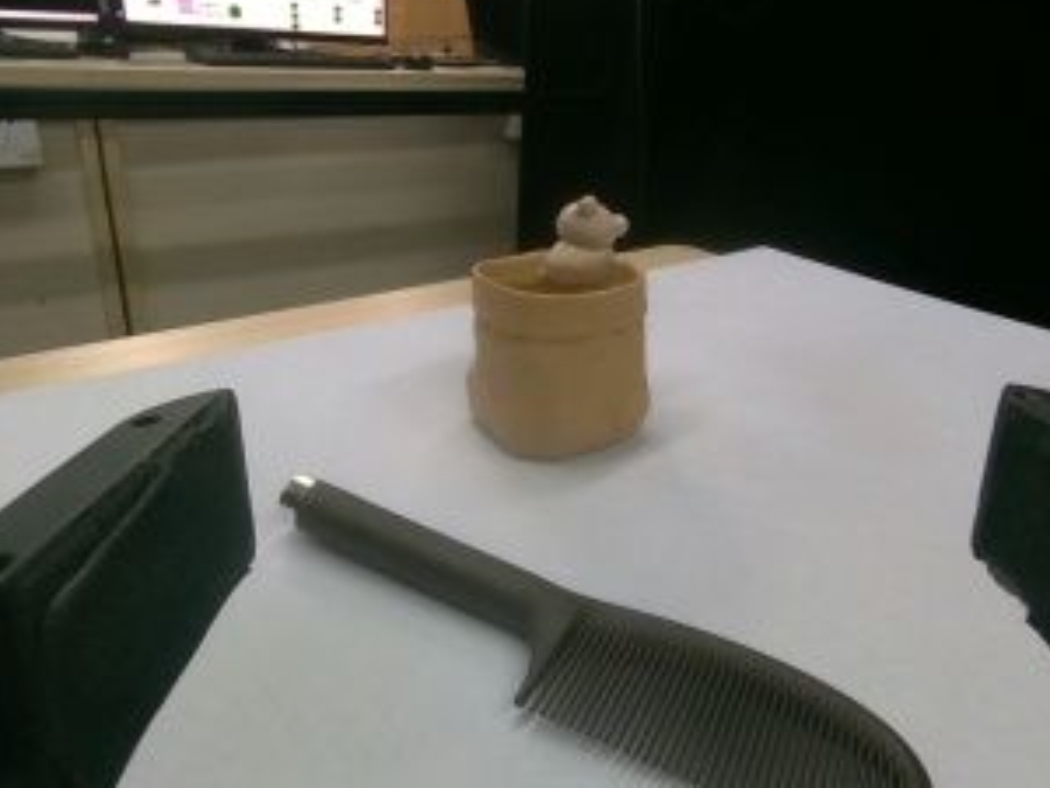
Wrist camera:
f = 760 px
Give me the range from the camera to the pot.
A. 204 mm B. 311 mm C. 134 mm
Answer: B
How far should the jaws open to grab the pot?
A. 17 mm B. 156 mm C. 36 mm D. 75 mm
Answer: D
